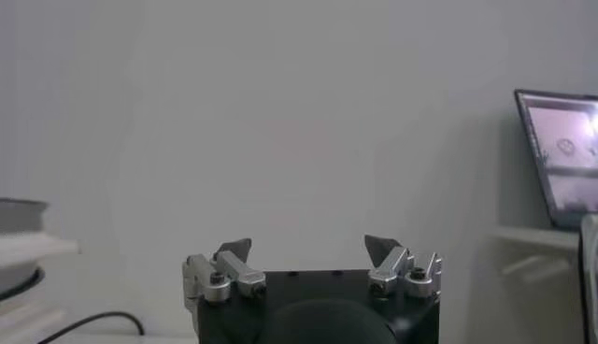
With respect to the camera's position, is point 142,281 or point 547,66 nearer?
point 142,281

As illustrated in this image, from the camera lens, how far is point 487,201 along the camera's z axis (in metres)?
0.58

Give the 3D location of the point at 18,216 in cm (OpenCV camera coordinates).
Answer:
(-24.1, 3.3, 26.0)

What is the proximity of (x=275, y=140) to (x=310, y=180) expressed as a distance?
9.6 centimetres

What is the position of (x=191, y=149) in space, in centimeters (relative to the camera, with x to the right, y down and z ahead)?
(-19.3, -5.0, 53.9)

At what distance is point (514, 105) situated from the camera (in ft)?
1.98

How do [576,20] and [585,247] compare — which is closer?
[585,247]

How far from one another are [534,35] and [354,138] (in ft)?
1.43

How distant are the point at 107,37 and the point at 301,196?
44.4 cm

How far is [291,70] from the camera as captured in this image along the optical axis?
1.838ft

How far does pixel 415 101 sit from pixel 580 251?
1.124 feet

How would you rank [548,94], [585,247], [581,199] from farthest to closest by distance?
[548,94] → [581,199] → [585,247]

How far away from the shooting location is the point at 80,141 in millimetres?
530

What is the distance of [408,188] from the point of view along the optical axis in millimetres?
570

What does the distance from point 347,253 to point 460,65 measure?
423mm

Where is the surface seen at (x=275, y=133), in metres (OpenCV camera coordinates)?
(-0.047, -0.079, 0.552)

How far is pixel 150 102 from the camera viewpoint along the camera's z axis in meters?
0.54

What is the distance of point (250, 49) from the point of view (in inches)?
21.83

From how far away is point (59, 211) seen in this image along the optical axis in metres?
0.52

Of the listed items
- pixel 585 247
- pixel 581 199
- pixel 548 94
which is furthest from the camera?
pixel 548 94

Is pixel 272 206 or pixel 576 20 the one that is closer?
pixel 272 206

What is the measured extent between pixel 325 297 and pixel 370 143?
457 millimetres

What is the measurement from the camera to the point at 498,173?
1.931 ft
